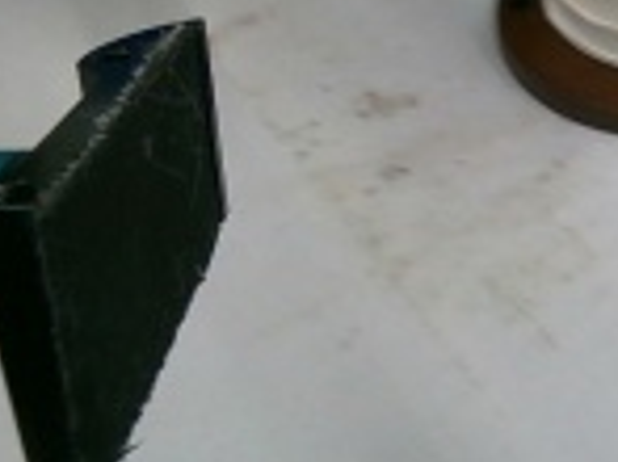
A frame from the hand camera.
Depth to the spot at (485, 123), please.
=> 0.290 m or so.
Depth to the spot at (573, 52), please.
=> 0.286 m or so.
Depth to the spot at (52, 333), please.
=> 0.074 m or so.
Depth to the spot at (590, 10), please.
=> 0.272 m or so.
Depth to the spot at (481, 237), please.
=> 0.263 m or so.
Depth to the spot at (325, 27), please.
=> 0.332 m or so.
